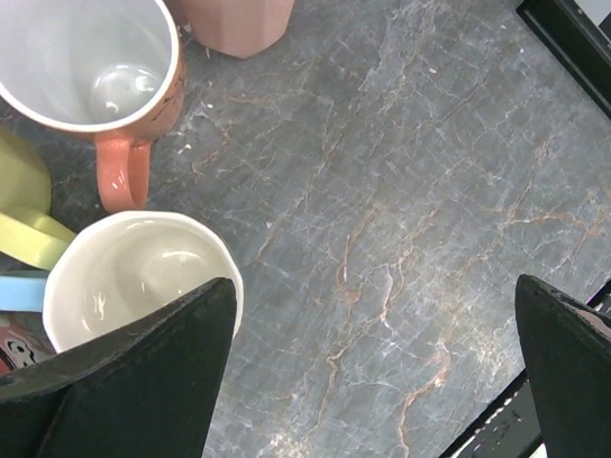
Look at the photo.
Prompt: If you rotated this photo by 180 degrees, would the peach-handled mug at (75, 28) be the higher of the two, compared with the light blue cup?
(A) no
(B) yes
Response: (A) no

Prompt: Which way should I slide the picture under the crop box to centre the peach-handled mug, right or left?
(A) right
(B) left
Response: (A) right

